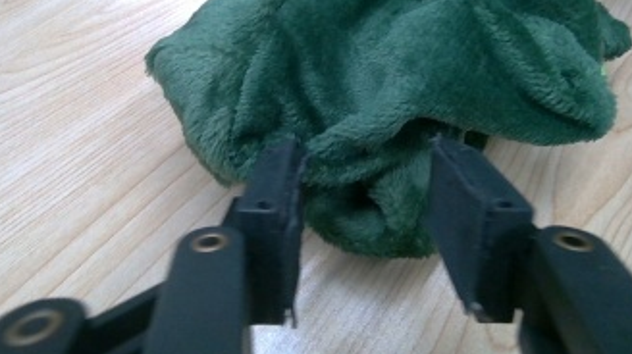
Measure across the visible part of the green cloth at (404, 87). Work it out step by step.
Real size ~ 13.0 cm
Opposite edges: (164, 87), (607, 87)
Apparent size = 607 - 164 = 443 px
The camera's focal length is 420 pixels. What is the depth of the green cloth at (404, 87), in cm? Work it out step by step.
Distance from the camera = focal length * real size / apparent size = 420 * 13.0 / 443 = 12.3 cm
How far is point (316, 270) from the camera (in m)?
0.141
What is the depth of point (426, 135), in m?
0.125
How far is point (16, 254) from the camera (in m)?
0.150
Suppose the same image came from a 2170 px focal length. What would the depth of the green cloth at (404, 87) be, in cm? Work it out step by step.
Distance from the camera = focal length * real size / apparent size = 2170 * 13.0 / 443 = 63.7 cm
